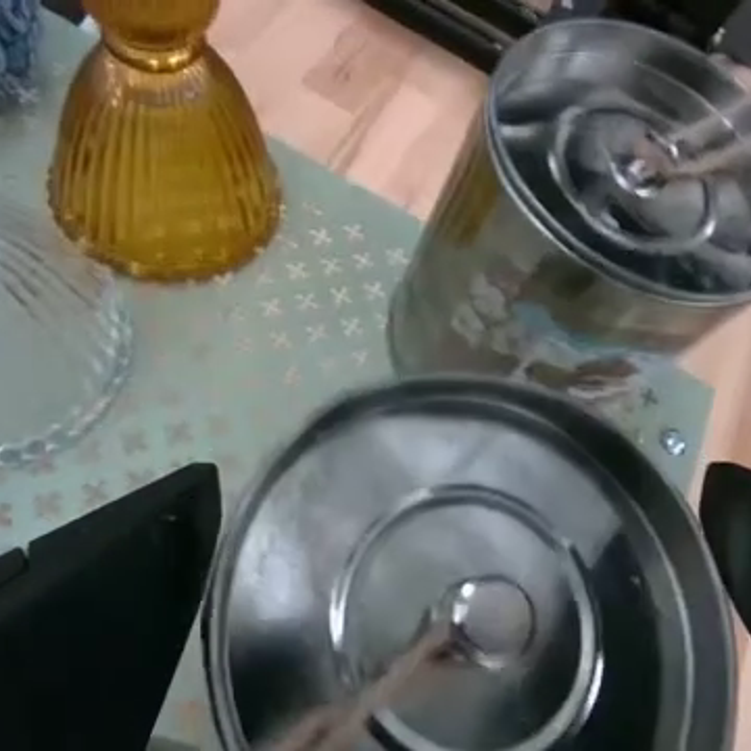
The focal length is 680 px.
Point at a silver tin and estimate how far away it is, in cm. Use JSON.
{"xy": [583, 263], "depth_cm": 14.0}
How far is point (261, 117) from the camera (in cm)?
43.7
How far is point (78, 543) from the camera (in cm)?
7.6
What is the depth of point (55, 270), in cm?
19.0
